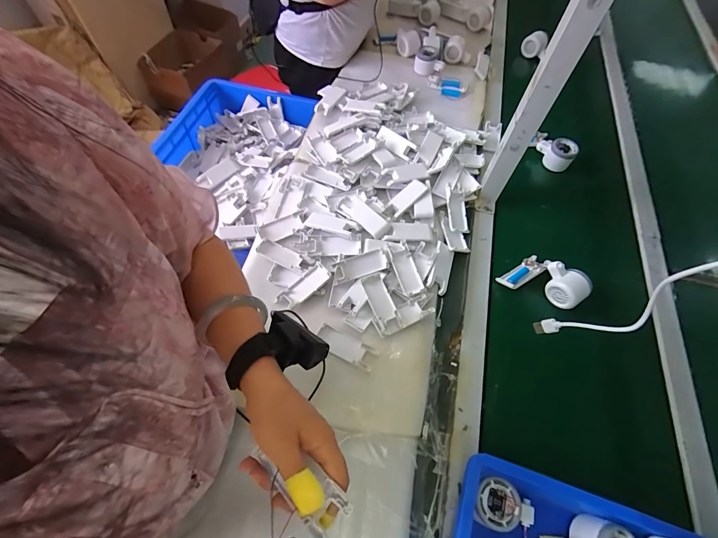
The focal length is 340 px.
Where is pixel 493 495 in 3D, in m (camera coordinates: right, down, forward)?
(0.171, 0.287, 0.437)

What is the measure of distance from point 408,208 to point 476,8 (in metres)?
0.788

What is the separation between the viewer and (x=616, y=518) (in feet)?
1.386

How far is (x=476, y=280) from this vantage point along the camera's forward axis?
0.644m

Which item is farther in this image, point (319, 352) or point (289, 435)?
point (319, 352)

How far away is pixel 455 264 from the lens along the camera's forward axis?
64.9 centimetres

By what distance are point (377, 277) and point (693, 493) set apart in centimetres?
54.6

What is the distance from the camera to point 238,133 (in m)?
0.956

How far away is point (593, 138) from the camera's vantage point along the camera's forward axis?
0.831 metres

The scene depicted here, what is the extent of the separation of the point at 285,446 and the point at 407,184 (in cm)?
54.7

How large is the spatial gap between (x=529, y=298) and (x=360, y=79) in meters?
0.685

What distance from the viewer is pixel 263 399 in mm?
301

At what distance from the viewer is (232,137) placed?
37.55 inches

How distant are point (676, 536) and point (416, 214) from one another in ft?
1.877

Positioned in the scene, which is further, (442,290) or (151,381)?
(442,290)

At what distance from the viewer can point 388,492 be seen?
1.545 ft

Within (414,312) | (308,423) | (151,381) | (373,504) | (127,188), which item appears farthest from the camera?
(414,312)

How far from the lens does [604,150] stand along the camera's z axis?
0.831 meters

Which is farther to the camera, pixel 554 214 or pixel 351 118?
pixel 554 214

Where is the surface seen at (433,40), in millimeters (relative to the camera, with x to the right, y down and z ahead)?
(201, -618, 929)

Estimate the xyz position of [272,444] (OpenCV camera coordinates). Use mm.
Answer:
(-72, 146, 286)

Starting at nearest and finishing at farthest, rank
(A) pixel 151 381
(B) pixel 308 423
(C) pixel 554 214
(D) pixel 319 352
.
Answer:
(A) pixel 151 381
(B) pixel 308 423
(D) pixel 319 352
(C) pixel 554 214

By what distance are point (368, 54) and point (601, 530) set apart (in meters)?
1.062
